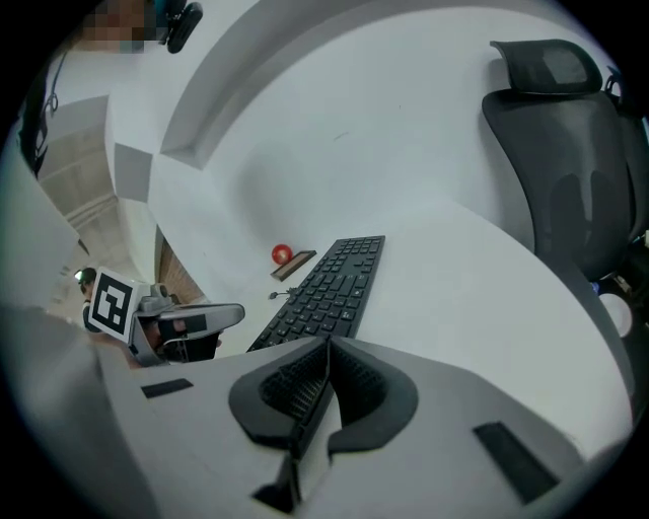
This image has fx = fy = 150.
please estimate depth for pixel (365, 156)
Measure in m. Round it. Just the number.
0.38
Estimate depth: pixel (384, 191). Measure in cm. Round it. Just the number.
41
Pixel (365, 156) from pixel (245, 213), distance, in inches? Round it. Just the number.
21
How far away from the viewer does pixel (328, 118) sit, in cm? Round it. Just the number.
35
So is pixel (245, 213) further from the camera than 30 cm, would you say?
Yes.
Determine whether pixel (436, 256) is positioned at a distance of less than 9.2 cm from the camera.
No.
